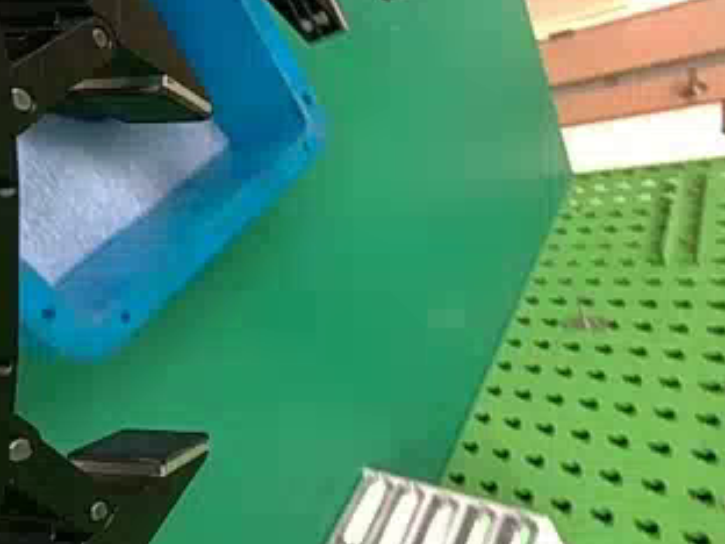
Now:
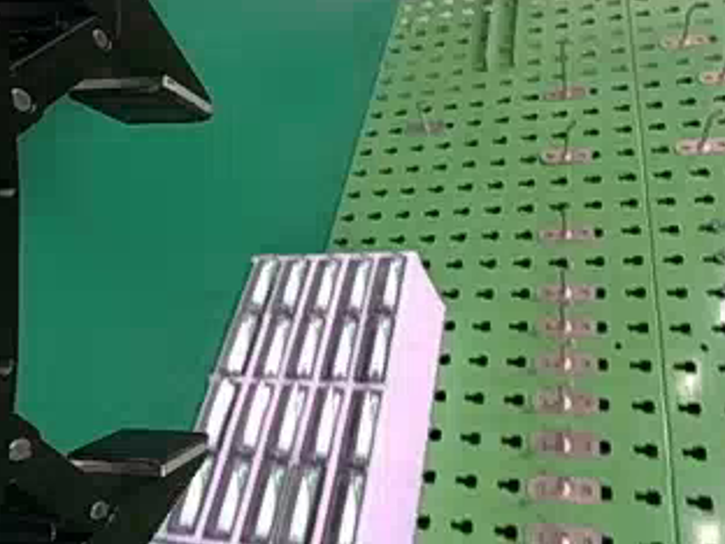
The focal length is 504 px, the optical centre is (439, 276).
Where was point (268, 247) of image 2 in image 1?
[385, 456]
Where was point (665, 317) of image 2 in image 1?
out of view
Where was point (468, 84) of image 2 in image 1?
[639, 279]
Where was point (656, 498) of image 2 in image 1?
out of view
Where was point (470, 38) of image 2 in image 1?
[645, 226]
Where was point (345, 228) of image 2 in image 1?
[478, 431]
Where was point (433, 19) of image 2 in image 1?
[604, 203]
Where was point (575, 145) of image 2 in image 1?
out of view
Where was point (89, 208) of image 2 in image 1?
[194, 428]
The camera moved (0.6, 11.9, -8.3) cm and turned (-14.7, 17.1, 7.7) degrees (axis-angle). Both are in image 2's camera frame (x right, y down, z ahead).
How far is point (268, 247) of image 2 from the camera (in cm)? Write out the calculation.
Same point in image 1: (385, 456)
Lens distortion: small
With the camera's turn undone = (385, 456) rotated by (14.7, -17.1, -7.7) degrees = (248, 343)
Parallax in y = 343 − 247 = 96 px
Pixels from centre = 343 − 276 = 67 px
Depth = (focal length × move down − pixels from centre × move ahead) / parallax = (504 × 11.9 − 67 × (-8.3)) / 96 = (5997.6 − (-556.1)) / 96 = 6553.7 / 96 = 68.3 cm
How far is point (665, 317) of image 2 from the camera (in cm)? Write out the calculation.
Same point in image 1: out of view, so can't triangulate
Estimated depth ≈ 62.2 cm
